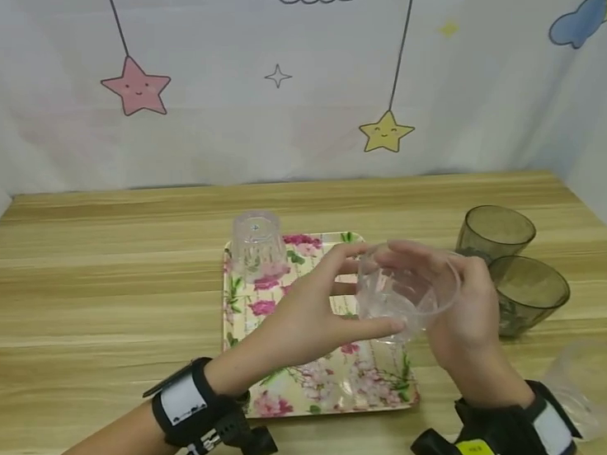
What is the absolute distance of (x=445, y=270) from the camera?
14.84 inches

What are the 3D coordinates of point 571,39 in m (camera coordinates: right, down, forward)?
(0.386, -0.303, 0.653)

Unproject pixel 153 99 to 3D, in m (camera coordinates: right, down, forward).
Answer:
(-0.237, -0.225, 0.622)

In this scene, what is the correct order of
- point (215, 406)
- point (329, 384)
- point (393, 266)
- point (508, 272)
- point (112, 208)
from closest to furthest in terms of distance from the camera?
1. point (215, 406)
2. point (393, 266)
3. point (329, 384)
4. point (508, 272)
5. point (112, 208)

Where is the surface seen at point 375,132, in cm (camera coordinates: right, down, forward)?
(12.0, -18.0, 72.3)

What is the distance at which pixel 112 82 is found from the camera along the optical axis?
0.594 metres

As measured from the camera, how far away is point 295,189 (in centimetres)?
75.9

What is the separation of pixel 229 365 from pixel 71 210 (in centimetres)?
55.0

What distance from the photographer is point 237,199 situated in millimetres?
731

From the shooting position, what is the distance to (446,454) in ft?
1.052

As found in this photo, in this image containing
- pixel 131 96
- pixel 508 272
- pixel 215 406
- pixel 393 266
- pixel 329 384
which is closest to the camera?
pixel 215 406

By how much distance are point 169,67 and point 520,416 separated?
0.617 m

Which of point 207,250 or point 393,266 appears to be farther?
point 207,250

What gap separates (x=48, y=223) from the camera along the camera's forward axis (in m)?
0.648

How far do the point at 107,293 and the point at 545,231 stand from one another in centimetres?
66.0

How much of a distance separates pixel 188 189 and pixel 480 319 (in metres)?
0.573

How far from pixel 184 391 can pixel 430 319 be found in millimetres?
229

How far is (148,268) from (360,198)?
1.252ft

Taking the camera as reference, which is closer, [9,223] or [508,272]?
[508,272]

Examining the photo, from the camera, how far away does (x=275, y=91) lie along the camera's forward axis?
0.649 m

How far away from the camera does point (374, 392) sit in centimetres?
45.5

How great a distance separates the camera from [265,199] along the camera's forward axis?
731mm
